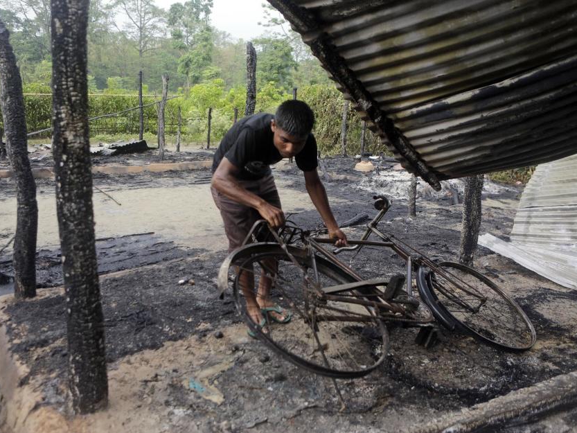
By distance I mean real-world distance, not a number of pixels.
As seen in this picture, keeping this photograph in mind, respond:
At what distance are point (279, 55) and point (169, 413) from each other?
29.2 metres

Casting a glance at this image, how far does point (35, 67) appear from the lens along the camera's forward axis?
1201 inches

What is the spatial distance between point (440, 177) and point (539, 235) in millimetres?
2652

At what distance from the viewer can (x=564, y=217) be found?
484cm

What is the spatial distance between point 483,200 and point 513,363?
7.91 metres

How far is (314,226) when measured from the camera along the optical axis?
273 inches

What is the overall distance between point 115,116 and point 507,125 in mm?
22369

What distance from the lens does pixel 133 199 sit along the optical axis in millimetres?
8890

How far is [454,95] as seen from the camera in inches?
91.2

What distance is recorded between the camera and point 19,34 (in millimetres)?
32761

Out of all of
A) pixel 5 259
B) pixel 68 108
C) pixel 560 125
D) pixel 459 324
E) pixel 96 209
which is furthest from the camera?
pixel 96 209

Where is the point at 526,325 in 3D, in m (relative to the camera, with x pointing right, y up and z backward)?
(1.92, -0.88, -3.42)

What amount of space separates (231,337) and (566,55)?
8.65 feet

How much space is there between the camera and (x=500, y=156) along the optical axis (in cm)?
286

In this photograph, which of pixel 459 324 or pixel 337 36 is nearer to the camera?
pixel 337 36

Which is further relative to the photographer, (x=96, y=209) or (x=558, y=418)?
(x=96, y=209)

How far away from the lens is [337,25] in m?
2.13

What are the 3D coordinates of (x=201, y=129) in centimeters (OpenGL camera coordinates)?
(-438, 442, -2161)

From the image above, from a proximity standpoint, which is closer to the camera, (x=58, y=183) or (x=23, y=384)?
(x=58, y=183)

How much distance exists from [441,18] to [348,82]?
0.61 meters

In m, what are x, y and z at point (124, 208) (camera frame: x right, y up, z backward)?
(-3.11, 0.16, -8.10)

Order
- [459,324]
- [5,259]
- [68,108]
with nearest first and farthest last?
[68,108] → [459,324] → [5,259]

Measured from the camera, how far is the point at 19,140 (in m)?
3.57
